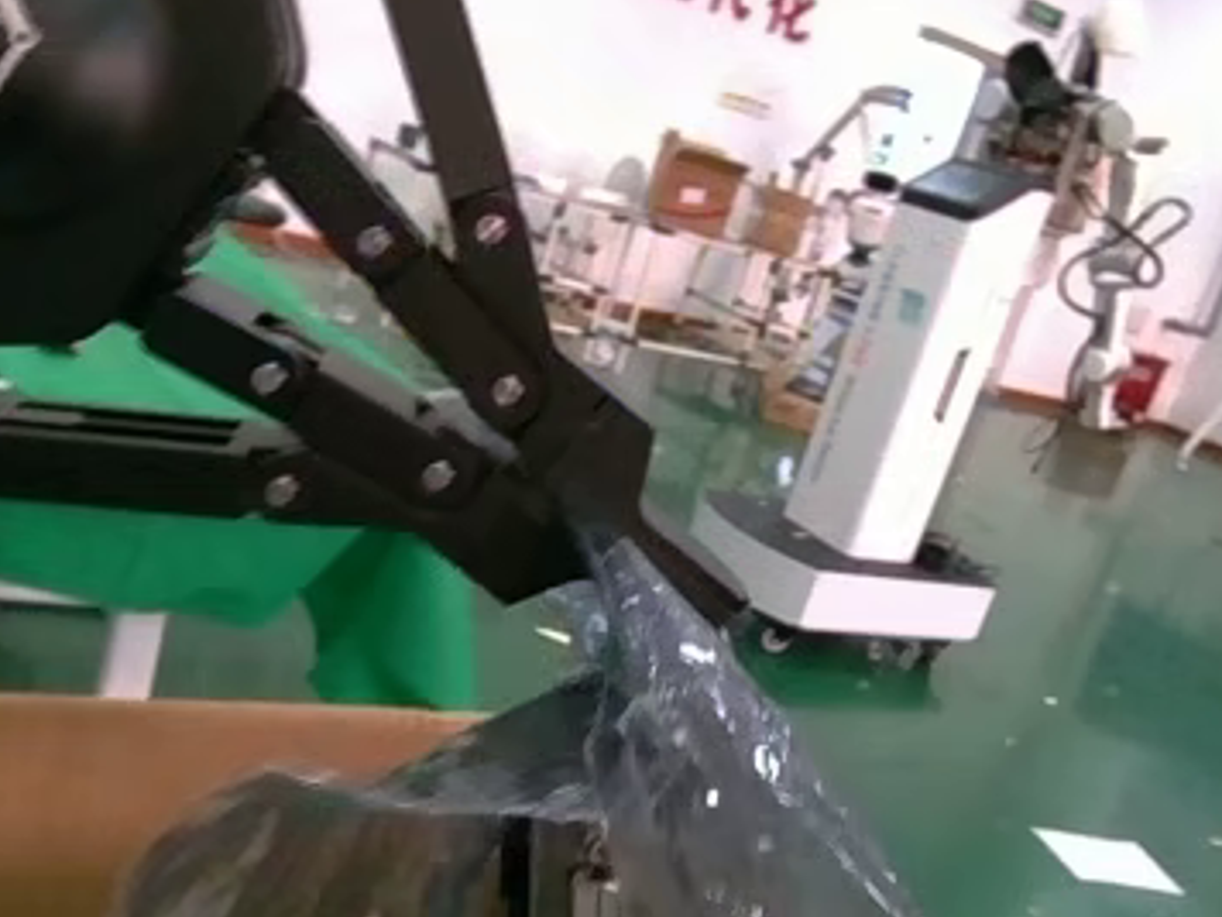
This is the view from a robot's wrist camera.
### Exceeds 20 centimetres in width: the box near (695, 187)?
yes

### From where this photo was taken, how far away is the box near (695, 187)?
5731 millimetres

